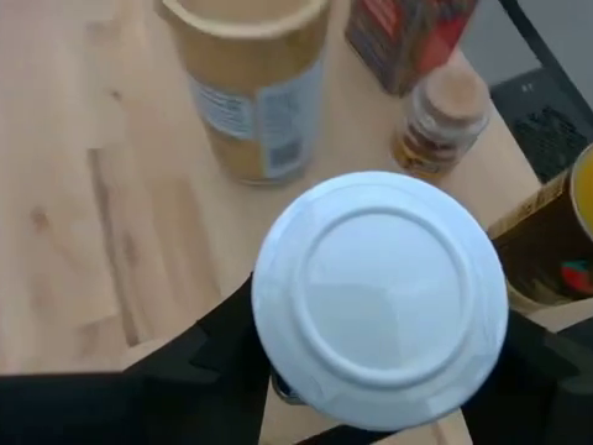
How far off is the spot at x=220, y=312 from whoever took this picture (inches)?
about 3.2 in

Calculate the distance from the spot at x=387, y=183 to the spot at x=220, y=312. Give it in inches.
about 1.6 in

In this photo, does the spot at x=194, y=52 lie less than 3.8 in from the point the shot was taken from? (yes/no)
no

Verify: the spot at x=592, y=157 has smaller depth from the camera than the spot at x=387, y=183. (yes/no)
no

